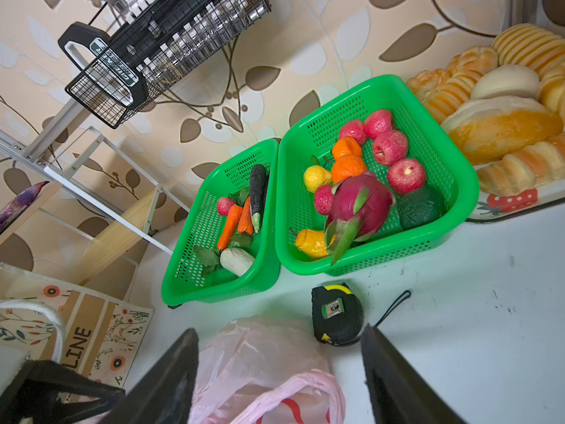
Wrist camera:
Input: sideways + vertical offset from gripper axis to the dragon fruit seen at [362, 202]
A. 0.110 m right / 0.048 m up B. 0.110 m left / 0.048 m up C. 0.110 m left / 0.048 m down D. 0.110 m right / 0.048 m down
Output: D
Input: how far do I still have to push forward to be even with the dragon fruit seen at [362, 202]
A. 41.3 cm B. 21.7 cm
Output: B
